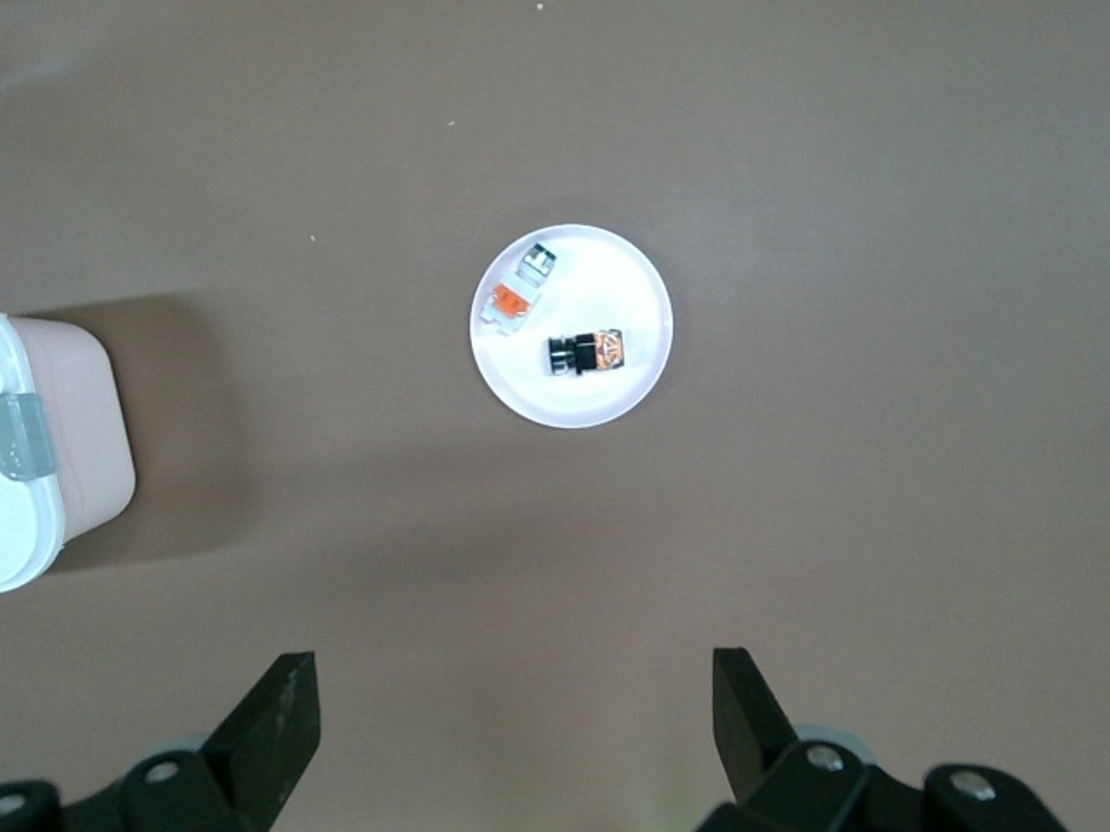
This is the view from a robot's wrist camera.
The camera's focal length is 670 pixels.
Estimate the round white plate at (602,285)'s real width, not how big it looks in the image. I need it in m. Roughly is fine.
Somewhere near 0.18 m.
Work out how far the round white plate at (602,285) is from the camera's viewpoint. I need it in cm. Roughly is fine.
Roughly 62 cm.
